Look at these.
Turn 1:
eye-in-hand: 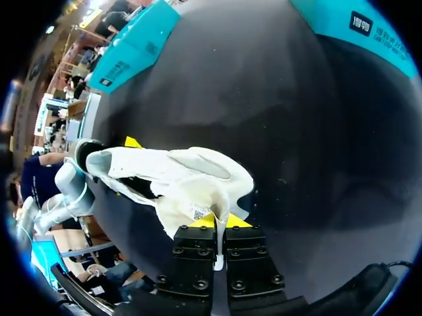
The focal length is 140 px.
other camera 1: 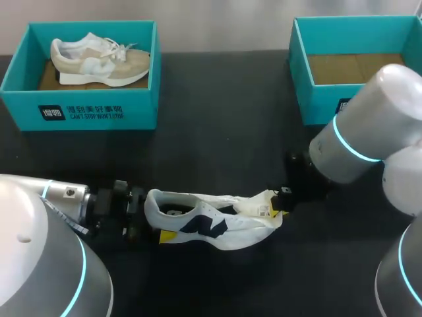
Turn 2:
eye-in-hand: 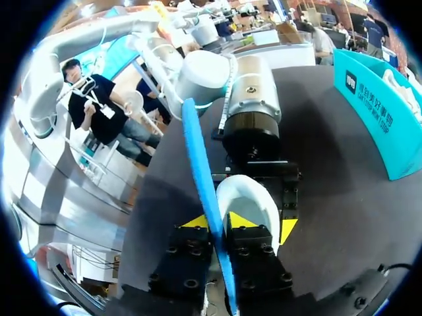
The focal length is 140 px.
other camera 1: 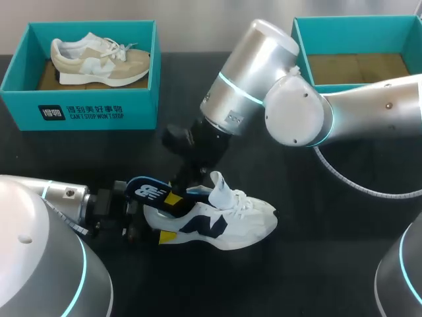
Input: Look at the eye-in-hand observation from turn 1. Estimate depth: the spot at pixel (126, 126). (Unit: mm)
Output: It's 315 mm away.
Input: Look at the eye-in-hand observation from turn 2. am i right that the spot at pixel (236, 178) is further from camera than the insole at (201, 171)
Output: yes
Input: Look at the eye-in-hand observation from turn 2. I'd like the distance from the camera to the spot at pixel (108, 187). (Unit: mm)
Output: The depth is 763 mm.
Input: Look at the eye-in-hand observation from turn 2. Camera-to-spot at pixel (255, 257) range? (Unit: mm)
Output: Somewhere near 62 mm.
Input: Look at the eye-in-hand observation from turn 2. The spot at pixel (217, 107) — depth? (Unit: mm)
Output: Estimated at 451 mm.
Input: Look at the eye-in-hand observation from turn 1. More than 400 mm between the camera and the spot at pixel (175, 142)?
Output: no
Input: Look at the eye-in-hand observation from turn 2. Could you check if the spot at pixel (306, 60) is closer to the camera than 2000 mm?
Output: yes
